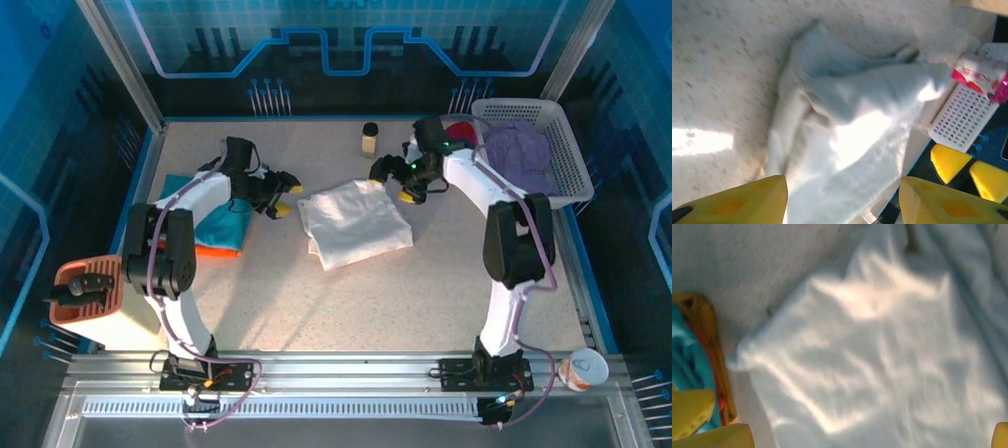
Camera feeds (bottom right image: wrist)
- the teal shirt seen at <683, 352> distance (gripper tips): 35.8 centimeters
